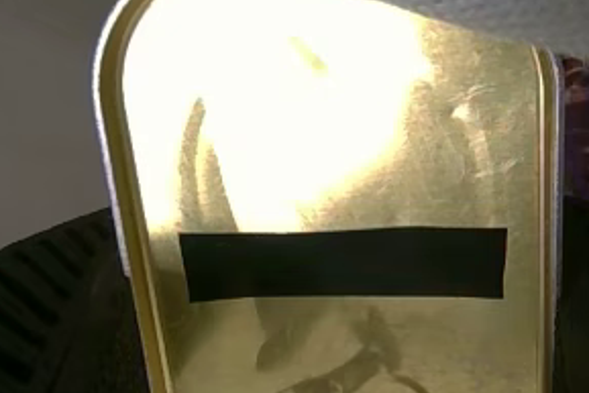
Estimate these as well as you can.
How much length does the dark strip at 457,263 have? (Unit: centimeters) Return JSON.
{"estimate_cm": 3.9}

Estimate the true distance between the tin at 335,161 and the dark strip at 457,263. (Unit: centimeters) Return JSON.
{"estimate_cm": 1.9}

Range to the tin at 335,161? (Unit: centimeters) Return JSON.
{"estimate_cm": 9.5}

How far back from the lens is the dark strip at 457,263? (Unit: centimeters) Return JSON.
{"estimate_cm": 9.8}

